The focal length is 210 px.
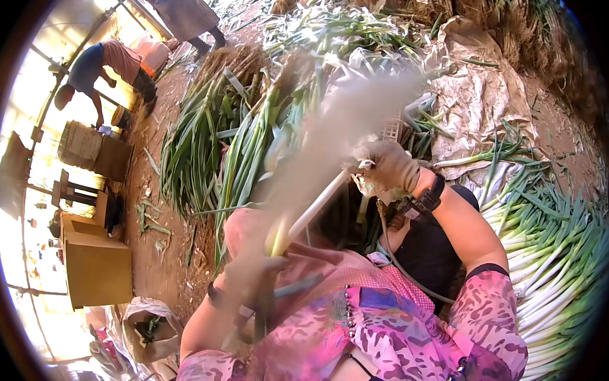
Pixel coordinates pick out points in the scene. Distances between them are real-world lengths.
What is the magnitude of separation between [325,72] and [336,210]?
1.900 ft

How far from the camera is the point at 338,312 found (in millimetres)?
278

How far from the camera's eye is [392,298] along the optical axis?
13.31 inches

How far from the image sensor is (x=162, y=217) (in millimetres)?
1269

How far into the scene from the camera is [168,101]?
1.685 m

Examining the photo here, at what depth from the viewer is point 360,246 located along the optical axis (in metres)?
0.808

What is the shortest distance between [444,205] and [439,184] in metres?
0.036

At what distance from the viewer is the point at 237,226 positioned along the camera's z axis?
0.507 m

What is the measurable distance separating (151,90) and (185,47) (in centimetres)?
116.2

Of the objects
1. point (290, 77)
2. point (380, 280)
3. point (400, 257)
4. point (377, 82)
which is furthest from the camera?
point (377, 82)

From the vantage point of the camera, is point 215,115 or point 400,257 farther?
point 215,115

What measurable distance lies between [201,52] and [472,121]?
102.23 inches

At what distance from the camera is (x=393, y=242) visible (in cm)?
63.1

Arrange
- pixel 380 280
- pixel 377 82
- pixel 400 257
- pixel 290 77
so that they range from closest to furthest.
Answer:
pixel 380 280 → pixel 400 257 → pixel 290 77 → pixel 377 82

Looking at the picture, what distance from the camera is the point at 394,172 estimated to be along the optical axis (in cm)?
32.2

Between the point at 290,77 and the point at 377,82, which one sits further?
the point at 377,82

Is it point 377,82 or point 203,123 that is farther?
point 377,82

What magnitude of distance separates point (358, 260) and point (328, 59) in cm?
78.0

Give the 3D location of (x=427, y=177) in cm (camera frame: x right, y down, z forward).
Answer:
(20.4, -2.2, 29.9)

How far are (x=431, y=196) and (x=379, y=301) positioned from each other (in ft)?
0.695

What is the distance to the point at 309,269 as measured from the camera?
496mm

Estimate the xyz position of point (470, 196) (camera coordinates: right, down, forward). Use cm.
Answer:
(41.8, 1.4, 39.4)

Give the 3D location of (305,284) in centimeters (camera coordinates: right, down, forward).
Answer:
(0.2, 22.4, 45.7)
